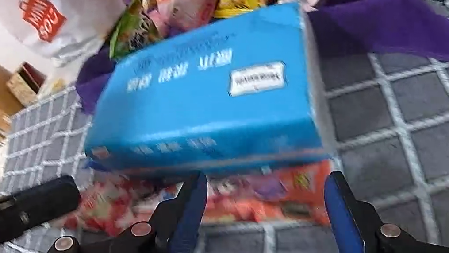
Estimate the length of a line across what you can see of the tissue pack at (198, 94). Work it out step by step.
Real size ≈ 9.2 cm
Opposite edges: (185, 33), (216, 174)
Size in pixels = sqrt((216 - 185)^2 + (174 - 33)^2) = 144 px
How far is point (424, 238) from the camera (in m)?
0.11
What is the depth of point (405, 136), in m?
0.14
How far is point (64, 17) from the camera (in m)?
0.35
